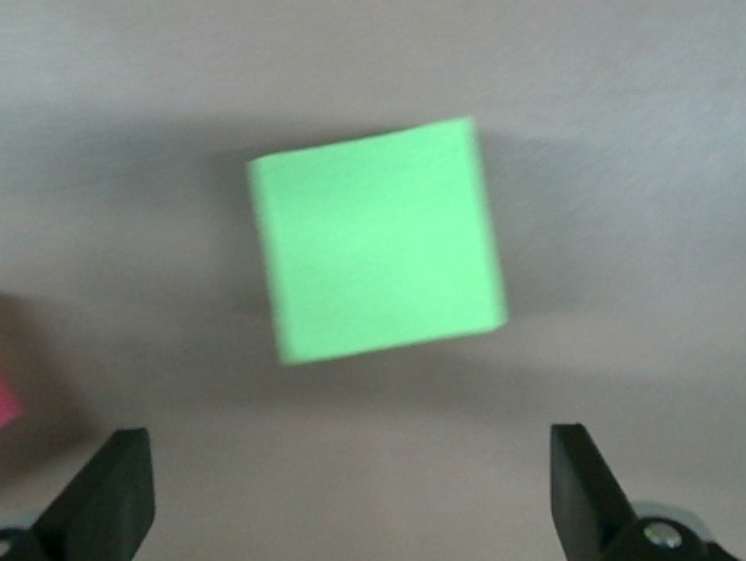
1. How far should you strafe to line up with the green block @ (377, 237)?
Right 0.5 centimeters.
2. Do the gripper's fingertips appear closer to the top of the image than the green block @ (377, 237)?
No.
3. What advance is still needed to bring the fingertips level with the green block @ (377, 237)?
~2.8 centimeters.
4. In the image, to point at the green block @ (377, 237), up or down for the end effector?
Up.
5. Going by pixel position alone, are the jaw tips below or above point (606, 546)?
Above.
